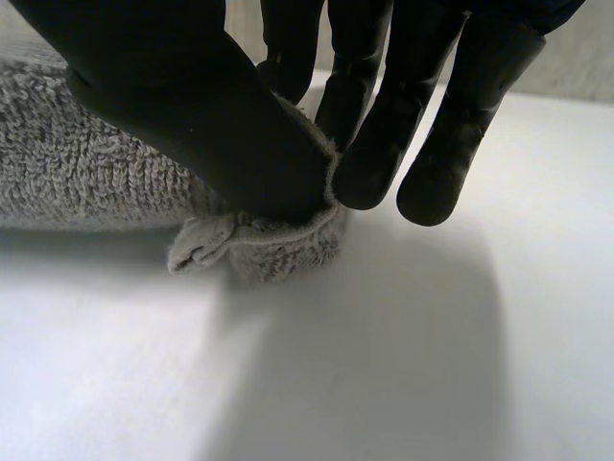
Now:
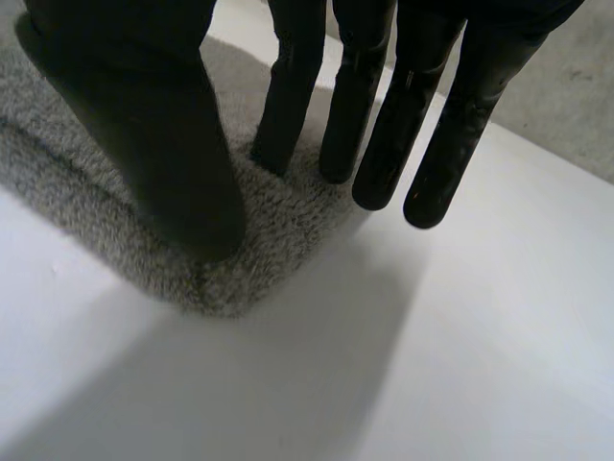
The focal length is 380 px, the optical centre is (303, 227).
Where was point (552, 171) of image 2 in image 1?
[531, 113]
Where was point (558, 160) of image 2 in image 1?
[532, 99]
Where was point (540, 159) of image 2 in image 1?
[514, 106]
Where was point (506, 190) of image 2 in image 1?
[497, 153]
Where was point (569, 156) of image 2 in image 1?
[540, 90]
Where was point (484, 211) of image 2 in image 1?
[487, 186]
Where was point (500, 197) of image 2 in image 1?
[495, 163]
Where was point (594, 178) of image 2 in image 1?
[575, 103]
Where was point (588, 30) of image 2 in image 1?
out of view
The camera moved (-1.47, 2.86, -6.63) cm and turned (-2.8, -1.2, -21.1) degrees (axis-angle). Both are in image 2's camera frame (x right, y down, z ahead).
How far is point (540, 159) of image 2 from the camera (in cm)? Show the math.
Match in image 1: (514, 106)
Lens distortion: small
With the camera's turn undone = (514, 106) rotated by (2.8, 1.2, 21.1) degrees = (561, 172)
Parallax in x = 561 − 540 = 21 px
Pixels from centre = 561 − 303 = 258 px
Depth = (focal length × move right − pixels from centre × move ahead) ÷ parallax = (380 × (-1.47) − 258 × (-6.63)) ÷ 21 = (-558.6 − (-1710.54)) ÷ 21 = 1151.94 ÷ 21 = 54.9 cm
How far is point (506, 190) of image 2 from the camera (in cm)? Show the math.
Match in image 1: (497, 153)
Lens distortion: small
With the camera's turn undone = (497, 153) rotated by (2.8, 1.2, 21.1) degrees = (526, 211)
Parallax in y = 211 − 190 = 21 px
Pixels from centre = 211 − 227 = -16 px
Depth = (focal length × move down − pixels from centre × move ahead) ÷ parallax = (380 × 2.86 − (-16) × (-6.63)) ÷ 21 = (1086.8 − 106.08) ÷ 21 = 980.72 ÷ 21 = 46.7 cm
